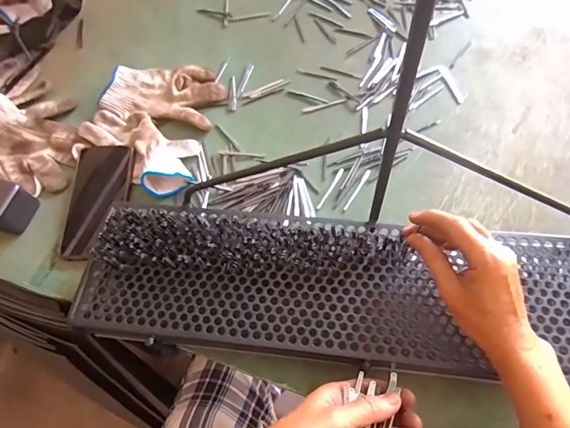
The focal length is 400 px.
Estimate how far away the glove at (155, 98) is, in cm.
59.6
